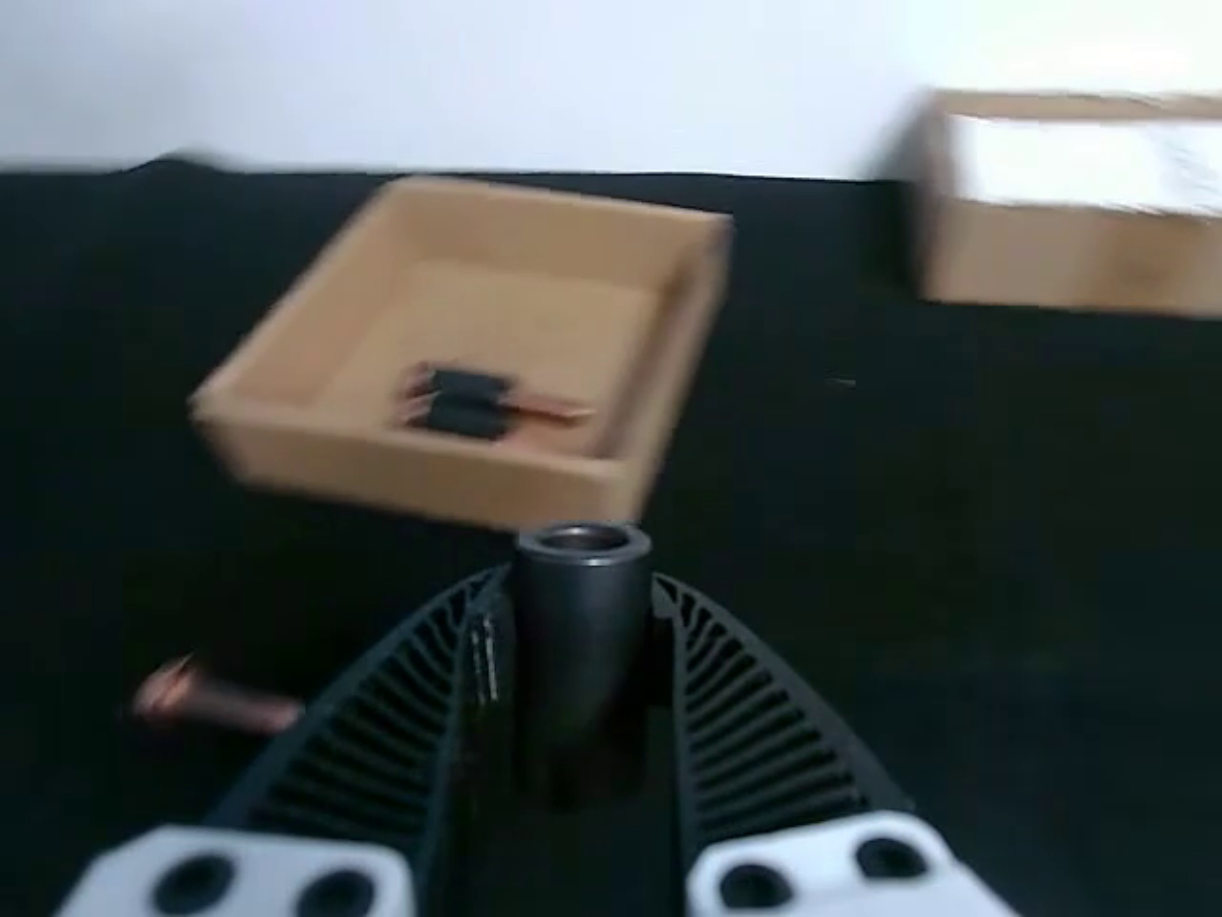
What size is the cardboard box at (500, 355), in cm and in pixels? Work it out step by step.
Physical size ~ 17.2 cm
Edge pixels: (263, 321), (688, 382)
Size in pixels = sqrt((688 - 263)**2 + (382 - 321)**2) = 429 px
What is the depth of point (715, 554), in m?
0.31
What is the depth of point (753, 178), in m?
0.48
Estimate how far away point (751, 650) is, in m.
0.11
